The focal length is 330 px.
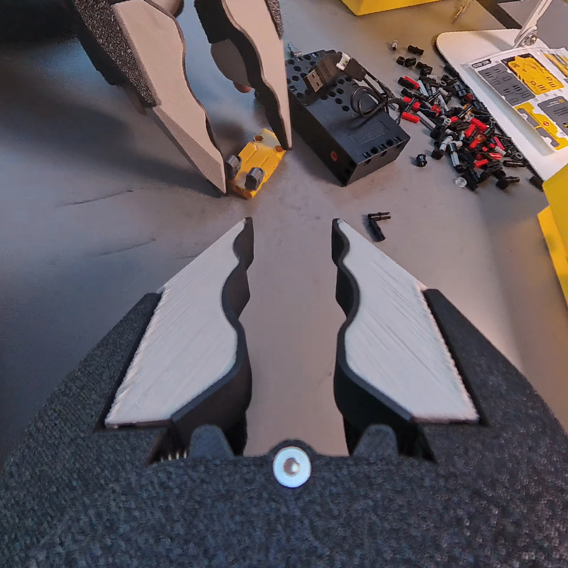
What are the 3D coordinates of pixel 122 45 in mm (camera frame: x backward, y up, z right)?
(-138, 106, -71)

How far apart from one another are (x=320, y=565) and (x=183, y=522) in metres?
0.019

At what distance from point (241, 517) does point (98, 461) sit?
28 millimetres

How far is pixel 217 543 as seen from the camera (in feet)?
0.156

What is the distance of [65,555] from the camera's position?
4.7 centimetres

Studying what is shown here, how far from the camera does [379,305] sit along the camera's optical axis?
0.293 feet

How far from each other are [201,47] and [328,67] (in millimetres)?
112

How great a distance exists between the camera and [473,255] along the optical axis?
9.10 inches

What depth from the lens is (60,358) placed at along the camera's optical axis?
0.533 ft

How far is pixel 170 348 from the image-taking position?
79 millimetres

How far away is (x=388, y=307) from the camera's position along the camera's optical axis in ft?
0.289

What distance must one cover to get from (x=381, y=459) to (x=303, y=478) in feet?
0.042

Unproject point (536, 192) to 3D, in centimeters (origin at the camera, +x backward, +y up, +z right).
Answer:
(-26.8, 8.0, 21.8)

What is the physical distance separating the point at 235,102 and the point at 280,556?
0.868ft

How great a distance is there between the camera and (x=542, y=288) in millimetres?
231

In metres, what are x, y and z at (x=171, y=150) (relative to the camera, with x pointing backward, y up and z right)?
(-0.215, 0.091, -0.075)

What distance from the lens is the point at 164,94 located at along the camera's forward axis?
15.5 cm

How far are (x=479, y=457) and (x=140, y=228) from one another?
189 millimetres
